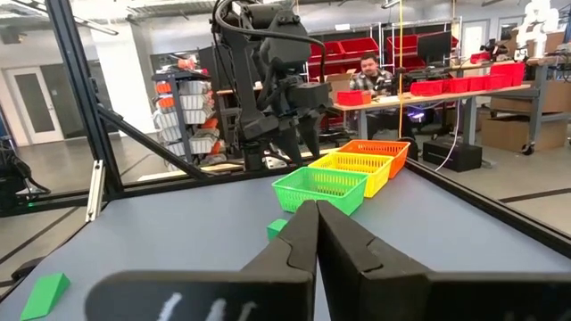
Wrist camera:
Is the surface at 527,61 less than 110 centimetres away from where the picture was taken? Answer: no
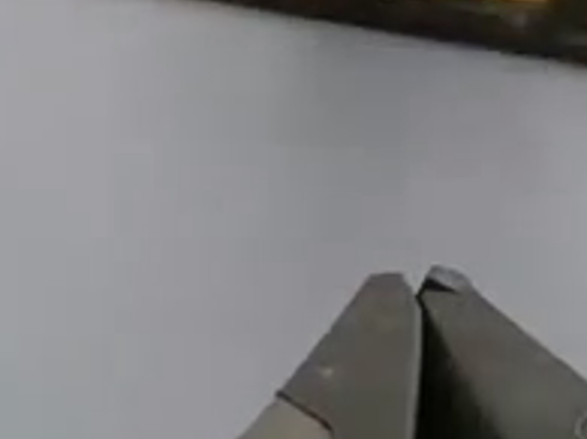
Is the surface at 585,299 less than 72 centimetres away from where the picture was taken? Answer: yes
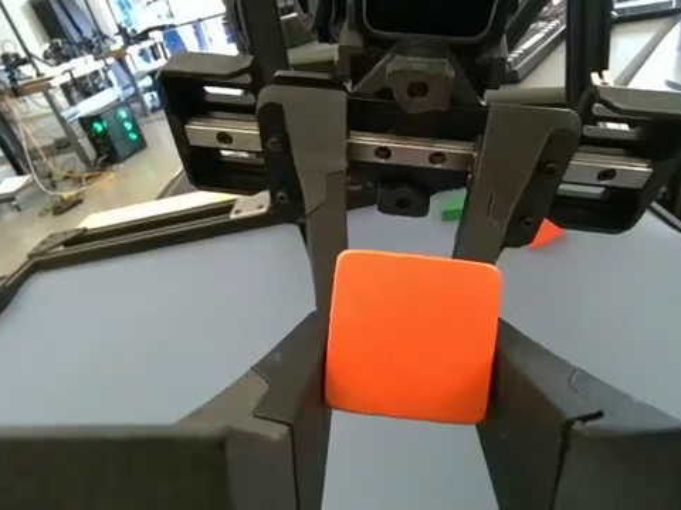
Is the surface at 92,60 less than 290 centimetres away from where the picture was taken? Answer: no
